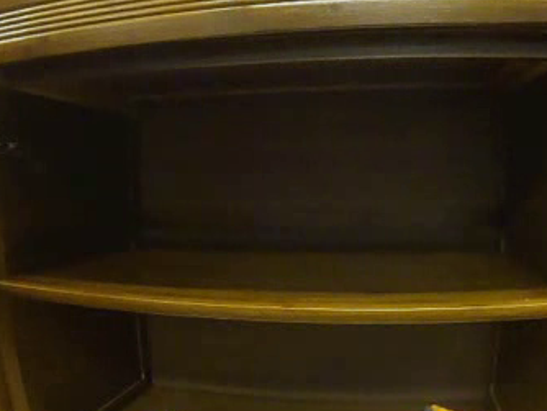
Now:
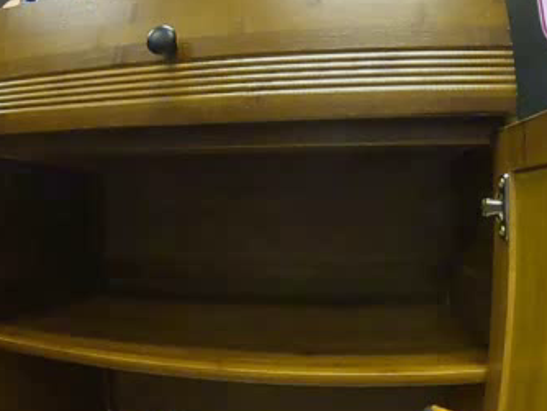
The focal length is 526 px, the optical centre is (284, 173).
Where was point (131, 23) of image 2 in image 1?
out of view
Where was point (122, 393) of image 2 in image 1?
[157, 357]
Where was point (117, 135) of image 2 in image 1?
[174, 52]
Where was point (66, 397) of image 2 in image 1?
[100, 359]
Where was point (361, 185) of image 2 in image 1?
[411, 131]
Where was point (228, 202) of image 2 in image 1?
[272, 150]
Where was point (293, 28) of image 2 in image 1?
out of view
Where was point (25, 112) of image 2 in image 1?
[71, 32]
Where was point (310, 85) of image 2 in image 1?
out of view
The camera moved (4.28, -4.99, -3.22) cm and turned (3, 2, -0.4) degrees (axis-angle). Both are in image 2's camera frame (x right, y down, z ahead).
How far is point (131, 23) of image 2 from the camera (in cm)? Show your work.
Match in image 1: out of view, so can't triangulate
Estimated depth ≈ 42.1 cm
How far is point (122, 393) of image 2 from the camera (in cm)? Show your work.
Match in image 1: (157, 357)
Lens distortion: too large to triangulate
Estimated depth ≈ 85.3 cm
